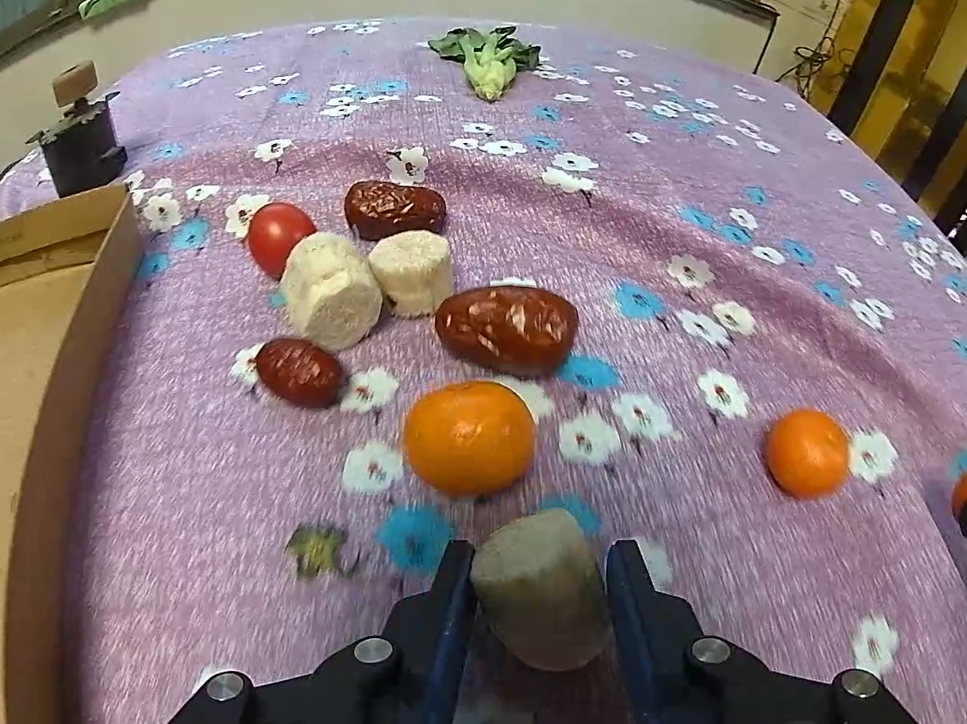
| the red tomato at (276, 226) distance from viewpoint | 17 cm. |
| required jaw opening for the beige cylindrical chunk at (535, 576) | 3 cm. |
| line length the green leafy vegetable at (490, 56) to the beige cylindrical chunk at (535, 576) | 40 cm. |
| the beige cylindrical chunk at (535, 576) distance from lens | 10 cm. |
